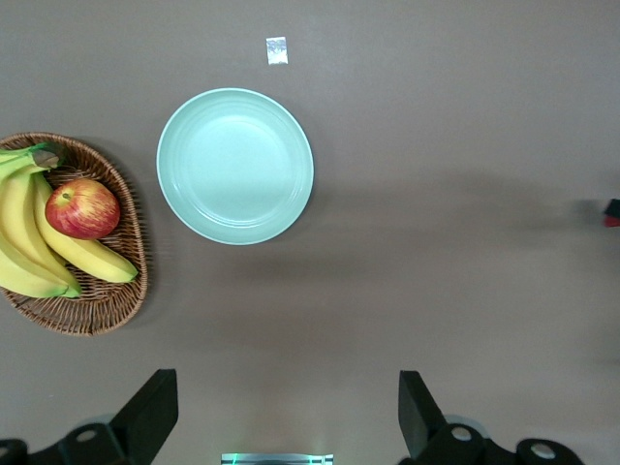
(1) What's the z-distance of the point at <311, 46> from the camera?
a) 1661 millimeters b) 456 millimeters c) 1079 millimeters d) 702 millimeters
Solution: b
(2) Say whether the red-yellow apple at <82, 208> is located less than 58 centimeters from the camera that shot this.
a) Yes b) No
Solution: a
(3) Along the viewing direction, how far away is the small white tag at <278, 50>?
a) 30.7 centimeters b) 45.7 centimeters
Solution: b
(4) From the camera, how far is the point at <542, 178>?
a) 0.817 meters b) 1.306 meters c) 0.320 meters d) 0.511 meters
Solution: d
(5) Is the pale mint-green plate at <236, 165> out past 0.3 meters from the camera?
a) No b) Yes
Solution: b
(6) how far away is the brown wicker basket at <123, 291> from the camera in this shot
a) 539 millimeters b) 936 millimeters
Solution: a
